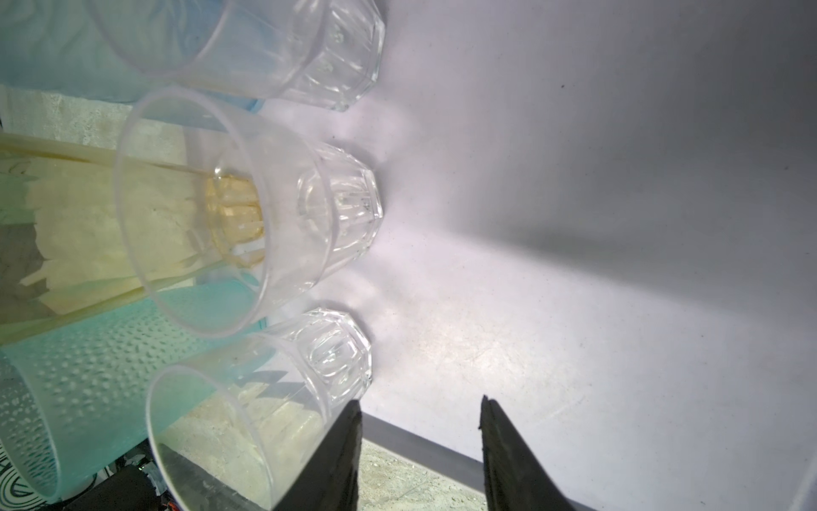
(1) From the jaws, how far left or right is the frosted cup near column 276, row 211 (millimeters)?
Solution: left by 44
(2) What's the forward offset of the frosted cup near column 276, row 211 from the fingertips along the tool axis (millimeters)? Leave out the unit.
Solution: 26
